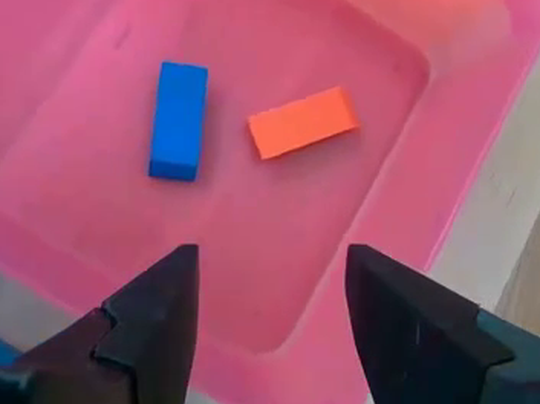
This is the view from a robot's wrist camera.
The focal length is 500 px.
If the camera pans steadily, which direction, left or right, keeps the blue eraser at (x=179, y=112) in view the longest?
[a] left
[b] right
a
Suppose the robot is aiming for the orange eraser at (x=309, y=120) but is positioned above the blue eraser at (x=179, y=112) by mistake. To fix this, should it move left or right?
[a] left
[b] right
b
